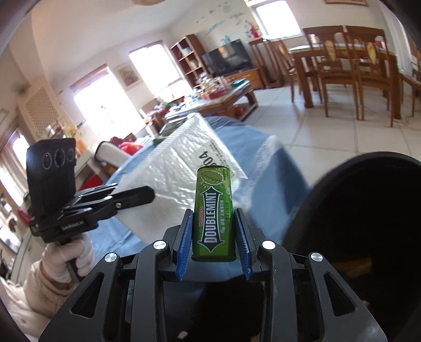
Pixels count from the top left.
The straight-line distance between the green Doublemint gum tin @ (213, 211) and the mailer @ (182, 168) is 6.5 centimetres.
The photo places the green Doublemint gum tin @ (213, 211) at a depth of 11.3 centimetres.
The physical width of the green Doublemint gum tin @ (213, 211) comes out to 2.8 centimetres.
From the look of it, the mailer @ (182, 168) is 16.1 centimetres from the camera.
